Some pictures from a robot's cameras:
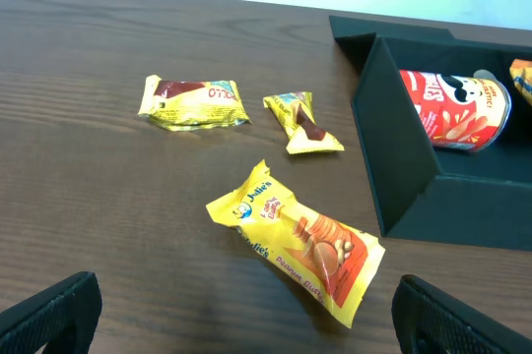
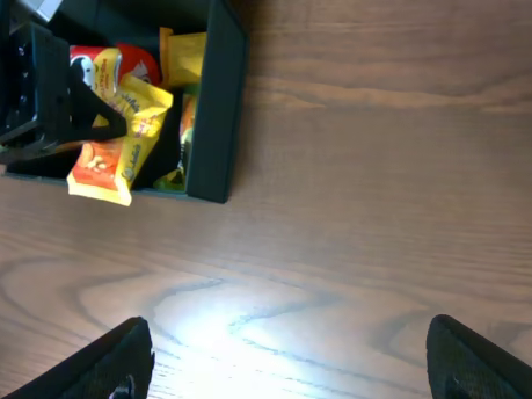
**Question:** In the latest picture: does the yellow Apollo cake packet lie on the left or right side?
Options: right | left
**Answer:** left

